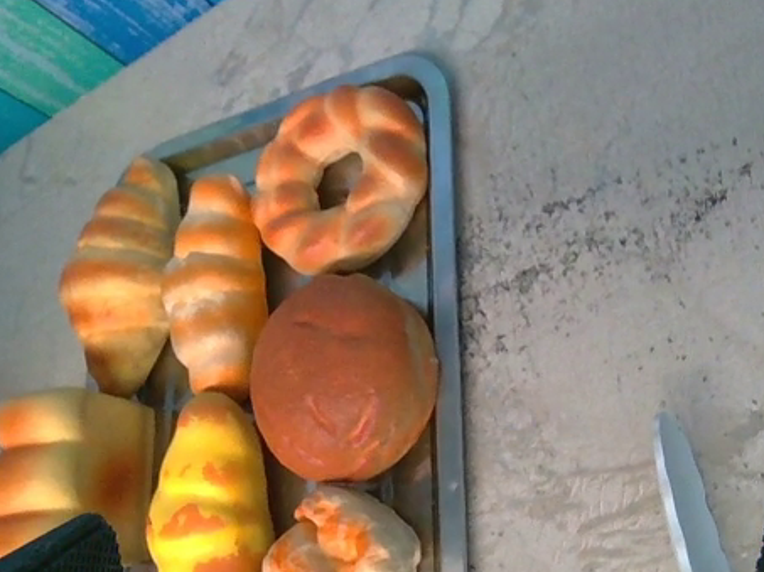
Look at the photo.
The croissant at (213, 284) stays put; if you carried the doughnut there, would you move it right or left across the image?
left
Looking at the picture, is the croissant down or up from the doughnut? Just say which.
down
